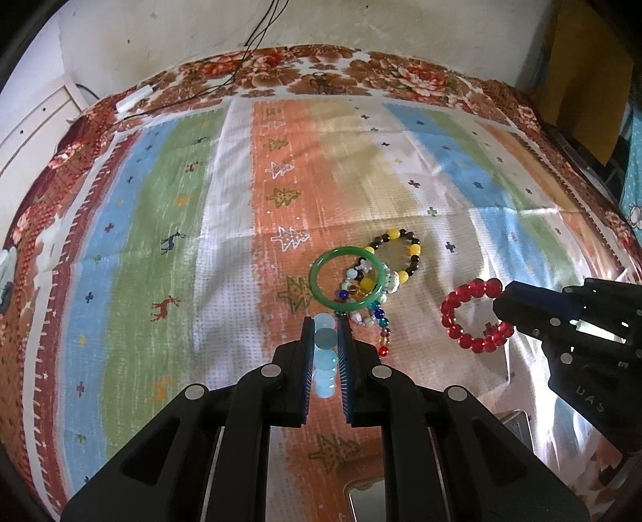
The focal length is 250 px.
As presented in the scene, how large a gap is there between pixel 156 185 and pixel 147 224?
8.6 cm

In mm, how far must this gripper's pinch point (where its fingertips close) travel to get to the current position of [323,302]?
98

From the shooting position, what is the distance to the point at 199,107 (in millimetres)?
460

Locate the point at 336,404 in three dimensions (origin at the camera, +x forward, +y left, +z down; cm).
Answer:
(18.0, -0.9, 11.5)

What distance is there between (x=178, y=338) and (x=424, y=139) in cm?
52.5

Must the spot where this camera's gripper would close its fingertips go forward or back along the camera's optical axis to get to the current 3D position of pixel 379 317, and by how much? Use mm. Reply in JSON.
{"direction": "forward", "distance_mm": 90}

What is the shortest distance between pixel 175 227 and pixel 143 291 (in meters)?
0.09

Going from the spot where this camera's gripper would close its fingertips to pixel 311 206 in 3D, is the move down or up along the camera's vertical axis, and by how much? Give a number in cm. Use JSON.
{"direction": "up", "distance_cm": 10.7}

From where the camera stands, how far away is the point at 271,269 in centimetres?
24.6

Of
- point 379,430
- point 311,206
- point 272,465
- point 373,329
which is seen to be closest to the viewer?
point 272,465

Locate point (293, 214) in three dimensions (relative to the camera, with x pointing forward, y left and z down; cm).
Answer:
(28.9, 3.8, -6.1)

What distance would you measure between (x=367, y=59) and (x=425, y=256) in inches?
30.09

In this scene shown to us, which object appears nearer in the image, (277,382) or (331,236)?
(277,382)

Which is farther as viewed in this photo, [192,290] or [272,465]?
[192,290]

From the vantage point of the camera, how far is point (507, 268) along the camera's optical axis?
0.27 meters

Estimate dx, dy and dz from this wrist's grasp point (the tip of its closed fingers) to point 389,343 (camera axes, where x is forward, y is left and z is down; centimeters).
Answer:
(8.4, -6.0, 3.7)

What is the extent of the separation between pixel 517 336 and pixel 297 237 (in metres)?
0.28

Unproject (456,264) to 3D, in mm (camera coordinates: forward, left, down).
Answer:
(264, -156, -1)

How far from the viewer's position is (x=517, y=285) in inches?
4.94

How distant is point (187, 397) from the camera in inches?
2.36

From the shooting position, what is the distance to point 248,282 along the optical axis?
234 mm

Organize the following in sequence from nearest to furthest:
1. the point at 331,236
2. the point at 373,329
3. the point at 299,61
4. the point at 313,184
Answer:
the point at 373,329 → the point at 331,236 → the point at 313,184 → the point at 299,61

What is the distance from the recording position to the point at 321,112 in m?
0.45

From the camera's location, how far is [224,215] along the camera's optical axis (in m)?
0.28

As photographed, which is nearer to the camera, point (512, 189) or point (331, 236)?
point (331, 236)

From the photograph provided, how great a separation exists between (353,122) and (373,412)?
1.626 feet

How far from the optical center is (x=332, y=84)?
0.56 meters
